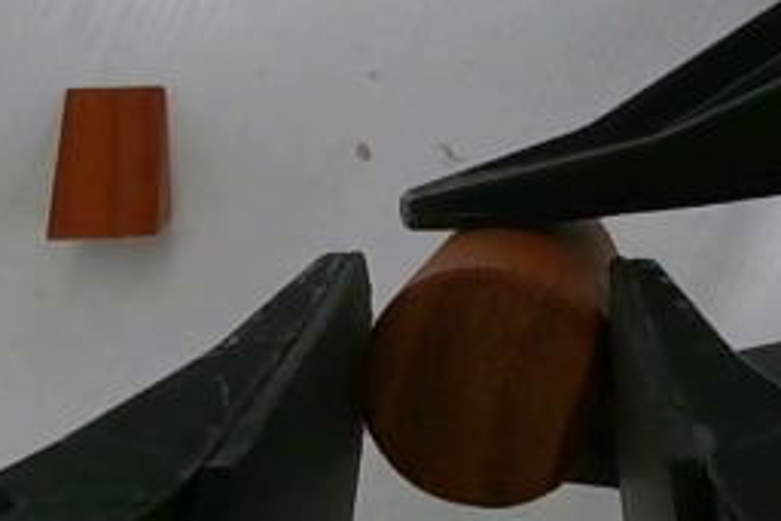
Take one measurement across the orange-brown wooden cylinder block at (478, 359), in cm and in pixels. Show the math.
Actual span: about 2.6 cm
Edges: (372, 350), (600, 371)
Apparent span = sqrt((600 - 372)^2 + (371 - 350)^2) = 229 px
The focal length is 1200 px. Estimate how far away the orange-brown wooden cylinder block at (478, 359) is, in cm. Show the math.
Distance from the camera = focal length * actual span / apparent span = 1200 * 2.6 / 229 = 13.6 cm
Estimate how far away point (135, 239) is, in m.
0.365
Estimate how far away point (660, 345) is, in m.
0.111
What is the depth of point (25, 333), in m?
0.360
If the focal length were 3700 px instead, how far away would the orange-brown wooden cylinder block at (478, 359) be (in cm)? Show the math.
Distance from the camera = focal length * actual span / apparent span = 3700 * 2.6 / 229 = 42.0 cm
